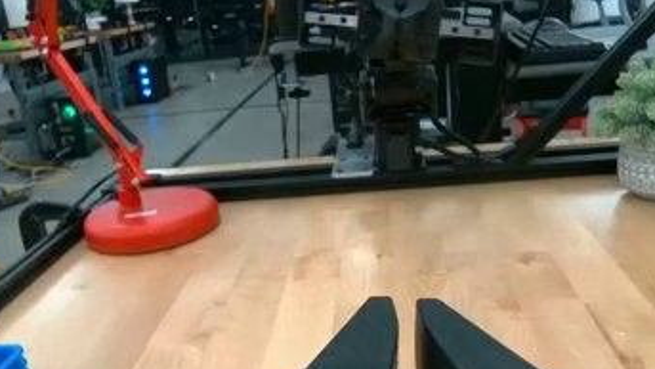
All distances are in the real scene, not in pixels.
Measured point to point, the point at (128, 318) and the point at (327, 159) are 0.398 m apart.
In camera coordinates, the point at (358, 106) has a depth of 0.750 m.
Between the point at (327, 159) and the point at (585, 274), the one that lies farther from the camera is the point at (327, 159).
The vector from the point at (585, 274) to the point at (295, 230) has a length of 0.293 m.
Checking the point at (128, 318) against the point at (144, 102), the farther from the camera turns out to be the point at (144, 102).
